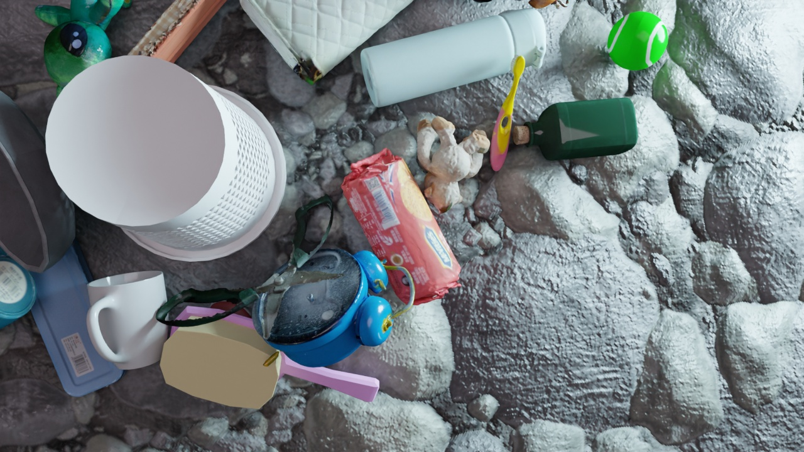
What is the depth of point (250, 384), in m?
0.59
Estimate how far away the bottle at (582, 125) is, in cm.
66.0
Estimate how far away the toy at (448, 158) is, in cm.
64.7
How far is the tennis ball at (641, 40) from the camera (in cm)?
67.1
